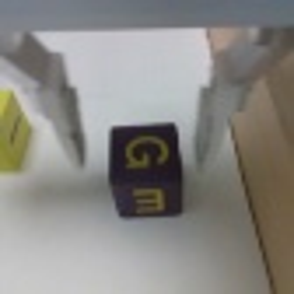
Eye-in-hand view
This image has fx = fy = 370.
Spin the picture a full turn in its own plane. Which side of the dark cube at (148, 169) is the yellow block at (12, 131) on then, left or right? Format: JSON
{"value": "left"}
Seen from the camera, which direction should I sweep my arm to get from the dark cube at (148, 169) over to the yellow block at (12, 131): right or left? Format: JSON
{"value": "left"}
